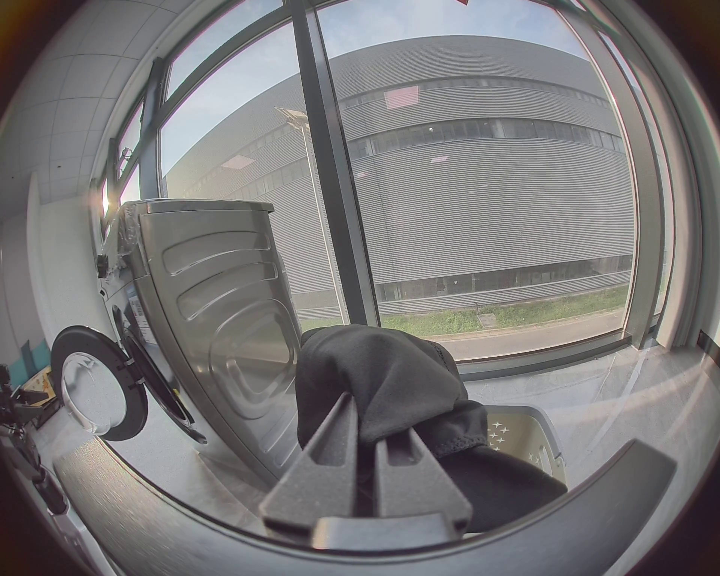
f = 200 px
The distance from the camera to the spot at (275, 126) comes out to 67.3cm.
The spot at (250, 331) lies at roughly 41.3cm from the camera.
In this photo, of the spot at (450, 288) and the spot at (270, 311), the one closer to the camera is the spot at (270, 311).
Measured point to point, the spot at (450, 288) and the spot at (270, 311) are 63.0cm apart.
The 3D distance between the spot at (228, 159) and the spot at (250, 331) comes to 96.6cm.
